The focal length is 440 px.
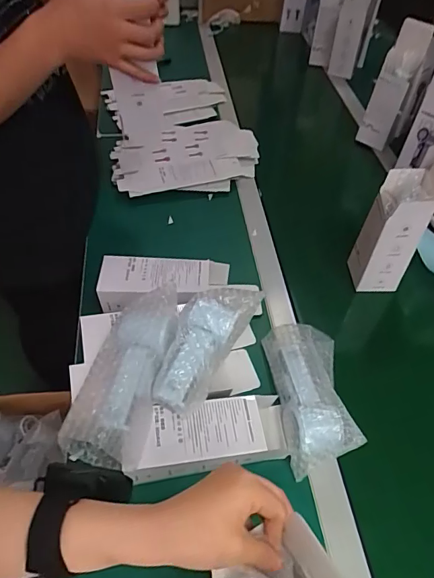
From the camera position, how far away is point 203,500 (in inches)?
12.13

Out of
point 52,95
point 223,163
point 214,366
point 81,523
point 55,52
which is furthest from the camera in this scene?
point 223,163

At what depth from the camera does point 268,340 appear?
2.132 ft

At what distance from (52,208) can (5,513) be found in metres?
0.499

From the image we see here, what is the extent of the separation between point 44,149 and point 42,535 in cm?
46.2

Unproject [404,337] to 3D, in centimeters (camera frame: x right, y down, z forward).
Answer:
(41.8, 10.8, 97.2)

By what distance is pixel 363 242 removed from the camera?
733 millimetres

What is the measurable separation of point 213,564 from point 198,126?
922 millimetres

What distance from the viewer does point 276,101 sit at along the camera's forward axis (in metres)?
1.457

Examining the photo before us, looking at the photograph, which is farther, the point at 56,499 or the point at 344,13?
the point at 344,13

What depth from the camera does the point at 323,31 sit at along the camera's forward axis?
49.30 inches

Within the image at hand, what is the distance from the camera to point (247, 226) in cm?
84.2

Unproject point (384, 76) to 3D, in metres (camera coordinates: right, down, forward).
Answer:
(0.358, -0.453, 0.947)

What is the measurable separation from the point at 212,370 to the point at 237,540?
24.2 cm

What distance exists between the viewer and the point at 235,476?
0.316 meters

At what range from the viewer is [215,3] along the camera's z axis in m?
1.405

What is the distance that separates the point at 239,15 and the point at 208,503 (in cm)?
157.4

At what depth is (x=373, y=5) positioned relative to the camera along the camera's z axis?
44.59 inches

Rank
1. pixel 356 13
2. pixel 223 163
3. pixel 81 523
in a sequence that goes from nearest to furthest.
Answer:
pixel 81 523
pixel 223 163
pixel 356 13

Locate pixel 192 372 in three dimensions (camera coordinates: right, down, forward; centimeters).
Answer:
(-2.7, 9.4, 49.2)

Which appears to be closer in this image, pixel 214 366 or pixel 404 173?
pixel 214 366

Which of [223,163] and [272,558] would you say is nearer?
[272,558]

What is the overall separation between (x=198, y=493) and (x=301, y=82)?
1361 millimetres
